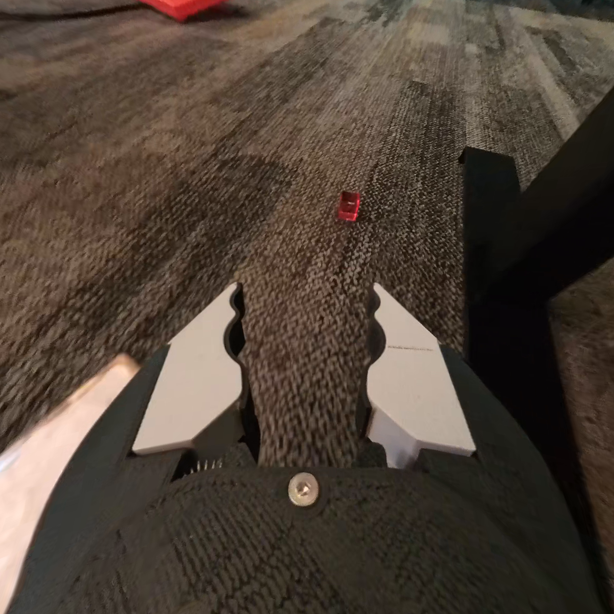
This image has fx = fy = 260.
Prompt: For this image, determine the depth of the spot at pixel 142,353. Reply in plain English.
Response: From the viewpoint of this photo, the spot at pixel 142,353 is 23.2 centimetres away.

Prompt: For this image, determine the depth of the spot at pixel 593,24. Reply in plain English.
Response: From the viewpoint of this photo, the spot at pixel 593,24 is 127.1 centimetres away.

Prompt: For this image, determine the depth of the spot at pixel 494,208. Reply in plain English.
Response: From the viewpoint of this photo, the spot at pixel 494,208 is 34.5 centimetres away.

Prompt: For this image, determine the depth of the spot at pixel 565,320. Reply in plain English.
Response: From the viewpoint of this photo, the spot at pixel 565,320 is 28.7 centimetres away.

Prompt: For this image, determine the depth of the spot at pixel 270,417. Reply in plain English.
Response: From the viewpoint of this photo, the spot at pixel 270,417 is 21.0 centimetres away.

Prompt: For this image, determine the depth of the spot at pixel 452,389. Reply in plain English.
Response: From the viewpoint of this photo, the spot at pixel 452,389 is 7.4 centimetres away.

